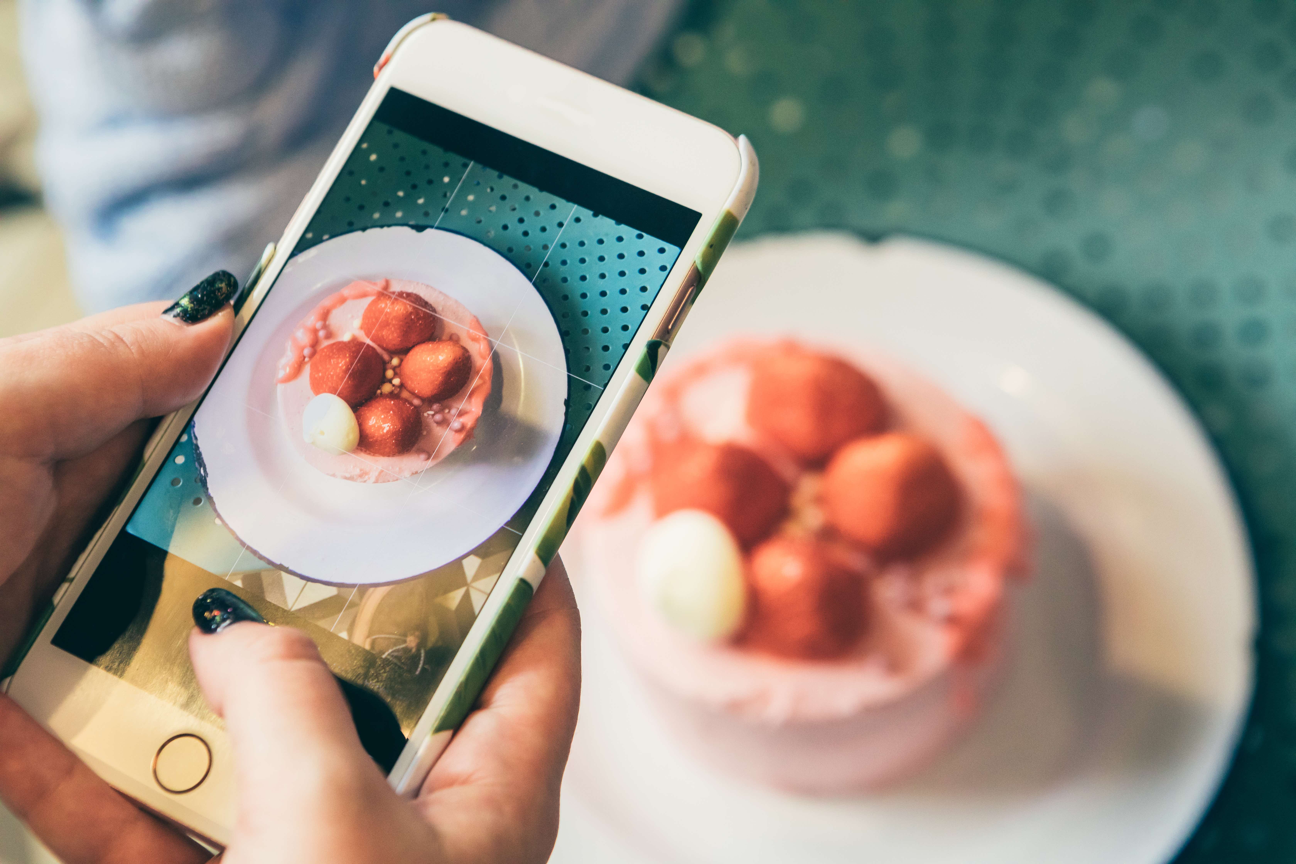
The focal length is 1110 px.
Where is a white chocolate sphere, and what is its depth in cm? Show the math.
Location: (693, 574)
Endpoints: (668, 514), (722, 639)
Span in the image = sqrt((722 - 668)^2 + (639 - 514)^2) = 136 px
Real span: about 2.9 cm
Distance from the camera = focal length * real span / span in the image = 1110 * 2.9 / 136 = 23.7 cm
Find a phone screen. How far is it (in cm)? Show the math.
Location: (390, 411)
Endpoints: (162, 696), (582, 167)
Span in the image = sqrt((582 - 162)^2 + (696 - 167)^2) = 675 px
Real span: about 10.8 cm
Distance from the camera = focal length * real span / span in the image = 1110 * 10.8 / 675 = 17.8 cm
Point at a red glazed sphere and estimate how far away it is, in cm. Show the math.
Location: (812, 400)
Endpoints: (752, 384), (883, 421)
Span in the image = sqrt((883 - 752)^2 + (421 - 384)^2) = 136 px
Real span: about 3.0 cm
Distance from the camera = focal length * real span / span in the image = 1110 * 3.0 / 136 = 24.5 cm
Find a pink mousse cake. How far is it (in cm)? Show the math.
Location: (812, 562)
Endpoints: (738, 341), (885, 780)
Span in the image = sqrt((885 - 738)^2 + (780 - 341)^2) = 463 px
Real span: about 10.1 cm
Distance from the camera = focal length * real span / span in the image = 1110 * 10.1 / 463 = 24.2 cm
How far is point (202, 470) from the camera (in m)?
0.179
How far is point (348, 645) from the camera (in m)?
0.171
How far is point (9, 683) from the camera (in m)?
0.173
